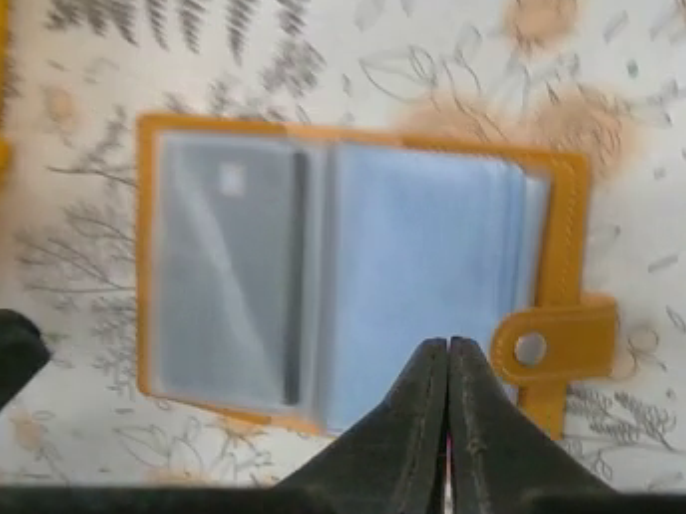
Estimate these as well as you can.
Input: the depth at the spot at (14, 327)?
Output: approx. 21.4 cm
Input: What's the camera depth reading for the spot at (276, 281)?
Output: approx. 27.5 cm
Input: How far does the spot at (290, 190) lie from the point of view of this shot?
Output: approx. 26.7 cm
